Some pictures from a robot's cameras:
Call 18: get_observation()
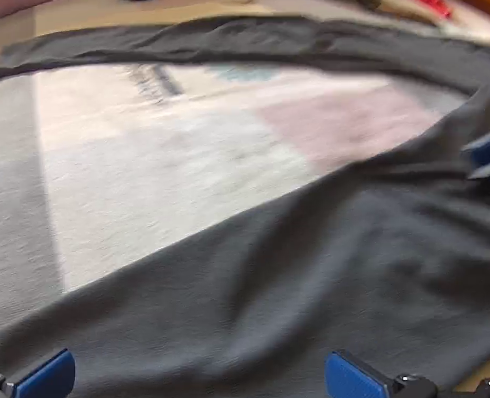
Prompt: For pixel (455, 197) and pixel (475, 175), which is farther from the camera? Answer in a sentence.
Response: Pixel (455, 197) is further away.

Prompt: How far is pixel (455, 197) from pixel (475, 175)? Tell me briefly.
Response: Just about 4.1 centimeters.

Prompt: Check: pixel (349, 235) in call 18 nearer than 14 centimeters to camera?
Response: no

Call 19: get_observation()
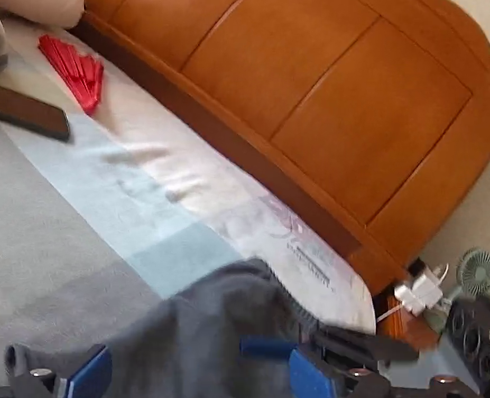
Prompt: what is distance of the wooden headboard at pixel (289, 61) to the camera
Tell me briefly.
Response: Estimated at 79.4 centimeters.

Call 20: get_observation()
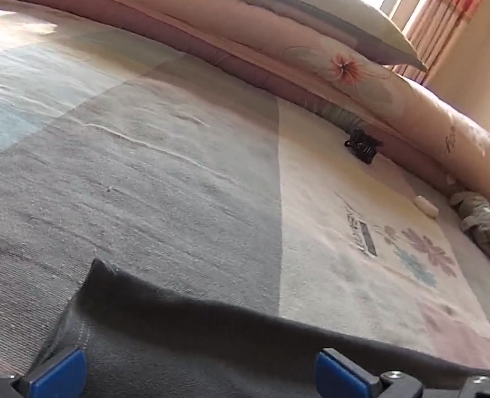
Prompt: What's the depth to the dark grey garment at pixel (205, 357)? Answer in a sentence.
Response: Its depth is about 19.1 centimeters.

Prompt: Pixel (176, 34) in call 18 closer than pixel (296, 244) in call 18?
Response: no

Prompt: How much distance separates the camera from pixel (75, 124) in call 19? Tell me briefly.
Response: Estimated at 48.9 centimeters.

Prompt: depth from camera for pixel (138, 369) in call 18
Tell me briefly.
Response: Maybe 15.4 centimeters.

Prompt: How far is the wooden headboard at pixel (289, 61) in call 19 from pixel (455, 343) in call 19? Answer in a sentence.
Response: They're about 68.2 centimeters apart.

